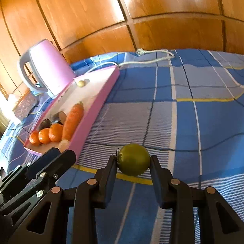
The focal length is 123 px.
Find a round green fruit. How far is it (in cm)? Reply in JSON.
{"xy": [134, 159], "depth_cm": 10.4}
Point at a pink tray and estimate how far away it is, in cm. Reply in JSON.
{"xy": [96, 114], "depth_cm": 23.4}
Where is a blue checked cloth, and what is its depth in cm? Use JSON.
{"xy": [215, 116], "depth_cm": 16.7}
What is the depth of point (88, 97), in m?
0.306
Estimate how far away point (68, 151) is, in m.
0.119
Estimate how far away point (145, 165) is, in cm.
10.6
